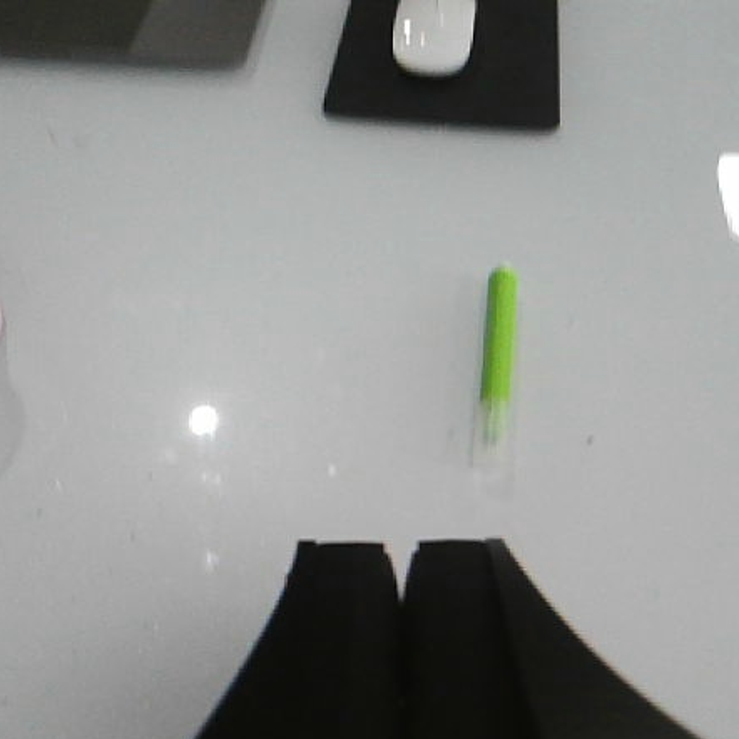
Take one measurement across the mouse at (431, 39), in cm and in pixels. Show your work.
True span ≈ 5.3 cm
Endpoints: (393, 39), (472, 39)
Span in the image = 472 - 393 = 79 px
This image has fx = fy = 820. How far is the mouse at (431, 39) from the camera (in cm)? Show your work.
Distance = focal length * true span / span in the image = 820 * 5.3 / 79 = 55.0 cm
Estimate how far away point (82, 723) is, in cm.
32.7
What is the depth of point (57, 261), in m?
0.470
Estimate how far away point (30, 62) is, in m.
0.582
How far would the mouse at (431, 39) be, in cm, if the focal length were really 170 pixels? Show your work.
Distance = focal length * true span / span in the image = 170 * 5.3 / 79 = 11.4 cm
